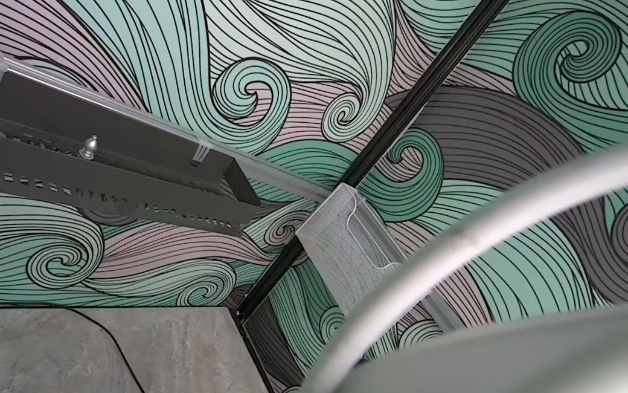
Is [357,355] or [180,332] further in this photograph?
[180,332]

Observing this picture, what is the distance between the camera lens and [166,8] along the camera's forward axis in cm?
53.3

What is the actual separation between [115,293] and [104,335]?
0.303 ft

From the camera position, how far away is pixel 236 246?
912 mm

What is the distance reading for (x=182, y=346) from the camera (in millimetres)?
822

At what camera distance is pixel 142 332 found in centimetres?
78.4

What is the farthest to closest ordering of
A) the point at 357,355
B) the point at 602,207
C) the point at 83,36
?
the point at 602,207
the point at 83,36
the point at 357,355

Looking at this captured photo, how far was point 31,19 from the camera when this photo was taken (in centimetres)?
46.1

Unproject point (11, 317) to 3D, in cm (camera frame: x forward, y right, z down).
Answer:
(63.3, -50.8, 19.1)

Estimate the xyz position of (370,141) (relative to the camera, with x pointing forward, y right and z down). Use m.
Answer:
(0.920, 0.121, -0.106)

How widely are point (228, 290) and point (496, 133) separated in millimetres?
677

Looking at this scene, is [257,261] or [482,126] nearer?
[482,126]

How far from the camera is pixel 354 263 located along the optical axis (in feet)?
2.614

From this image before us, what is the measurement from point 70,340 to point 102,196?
1.207ft

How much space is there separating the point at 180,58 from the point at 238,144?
182 mm

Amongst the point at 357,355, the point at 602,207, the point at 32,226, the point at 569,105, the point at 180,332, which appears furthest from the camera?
the point at 180,332

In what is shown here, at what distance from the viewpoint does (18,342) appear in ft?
1.998

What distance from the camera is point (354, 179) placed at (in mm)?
937

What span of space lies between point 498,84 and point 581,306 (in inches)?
15.40

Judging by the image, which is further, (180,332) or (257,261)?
(257,261)

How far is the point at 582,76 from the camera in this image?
721 millimetres

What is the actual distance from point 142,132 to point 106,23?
13.1 cm

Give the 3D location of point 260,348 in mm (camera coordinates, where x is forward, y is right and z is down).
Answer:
(1023, -142, 376)
